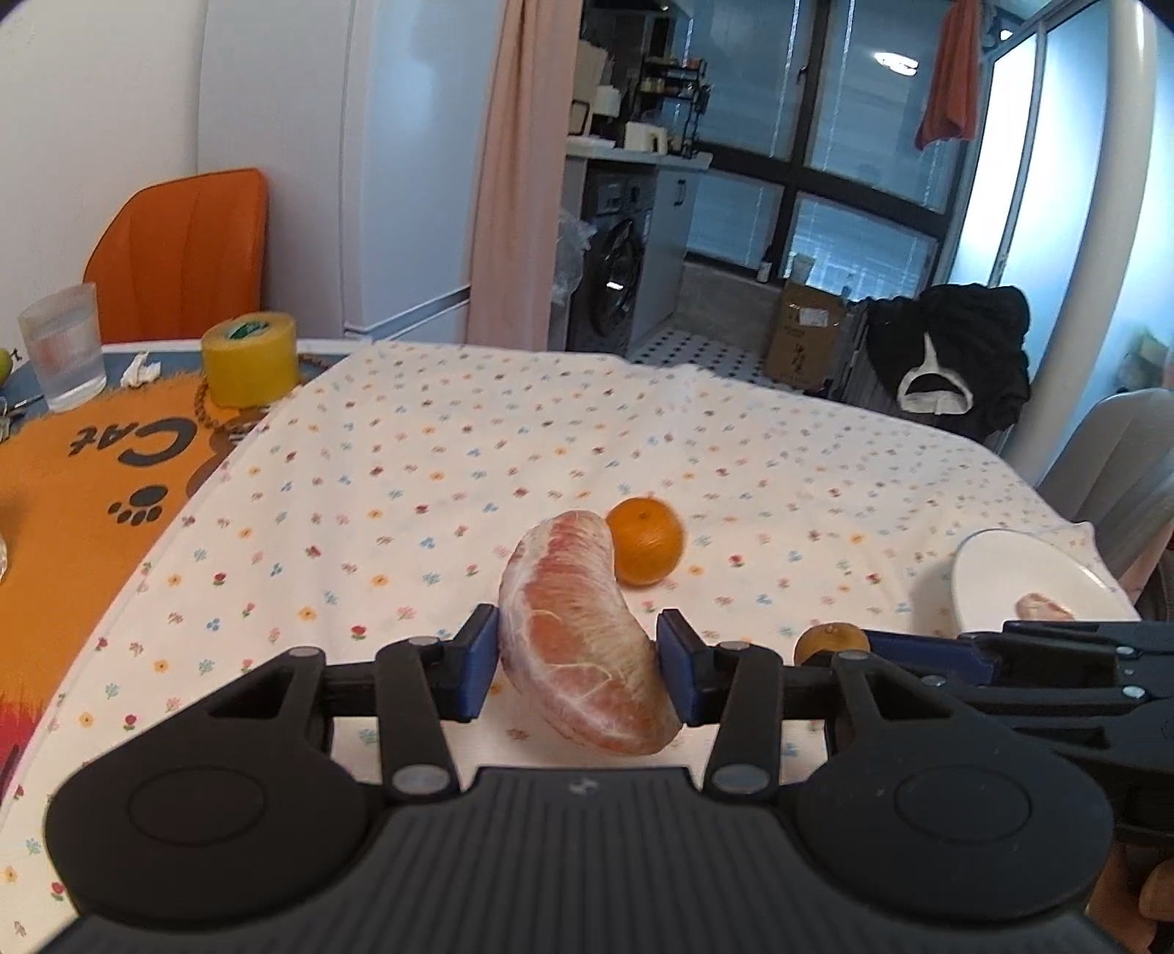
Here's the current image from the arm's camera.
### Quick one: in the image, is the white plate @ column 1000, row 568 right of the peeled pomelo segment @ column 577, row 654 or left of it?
right

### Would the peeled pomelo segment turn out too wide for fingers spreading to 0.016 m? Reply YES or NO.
YES

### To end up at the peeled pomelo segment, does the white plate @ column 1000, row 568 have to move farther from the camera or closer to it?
closer

